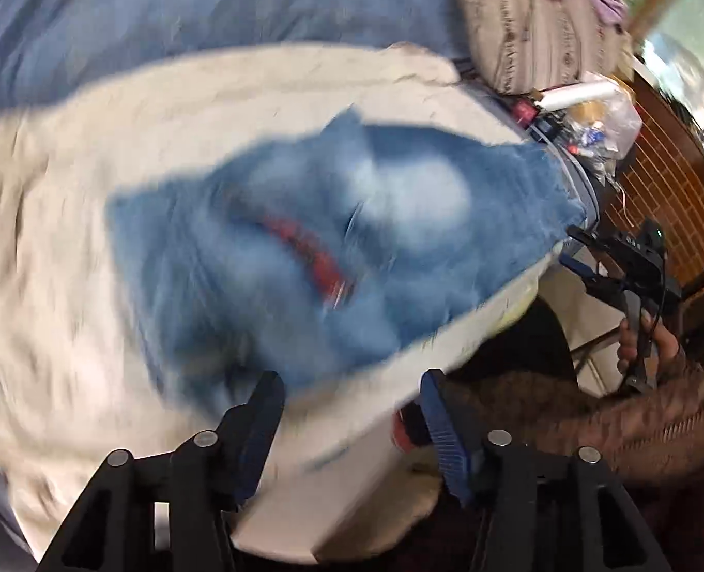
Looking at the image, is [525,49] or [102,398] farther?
[525,49]

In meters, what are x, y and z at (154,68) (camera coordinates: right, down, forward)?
(-0.297, -0.329, 0.326)

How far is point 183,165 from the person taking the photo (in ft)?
1.066

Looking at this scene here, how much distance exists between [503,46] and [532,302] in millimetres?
539

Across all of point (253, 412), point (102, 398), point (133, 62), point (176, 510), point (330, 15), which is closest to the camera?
point (176, 510)

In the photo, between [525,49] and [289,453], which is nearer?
[289,453]

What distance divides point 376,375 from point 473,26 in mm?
746

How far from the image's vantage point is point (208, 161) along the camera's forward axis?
1.112ft

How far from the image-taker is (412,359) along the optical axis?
1.086ft

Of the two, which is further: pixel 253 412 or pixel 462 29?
pixel 462 29

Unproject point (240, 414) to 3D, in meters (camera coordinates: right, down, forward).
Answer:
(-0.035, 0.040, 0.090)

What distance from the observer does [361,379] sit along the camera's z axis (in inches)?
11.73

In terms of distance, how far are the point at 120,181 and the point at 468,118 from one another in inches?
24.99

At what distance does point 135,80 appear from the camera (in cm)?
32.0

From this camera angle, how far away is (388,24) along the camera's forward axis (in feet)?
1.583

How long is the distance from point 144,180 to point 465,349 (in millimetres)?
434

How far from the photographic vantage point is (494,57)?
1.696 feet

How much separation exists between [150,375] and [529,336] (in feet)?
1.515

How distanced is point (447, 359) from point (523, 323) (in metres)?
0.161

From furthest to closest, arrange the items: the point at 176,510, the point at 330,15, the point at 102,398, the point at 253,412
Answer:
the point at 330,15
the point at 102,398
the point at 253,412
the point at 176,510

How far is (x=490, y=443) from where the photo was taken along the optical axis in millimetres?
73

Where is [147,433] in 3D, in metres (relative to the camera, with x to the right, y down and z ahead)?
(-0.165, 0.119, 0.199)

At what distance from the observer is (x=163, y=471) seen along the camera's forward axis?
0.210 ft
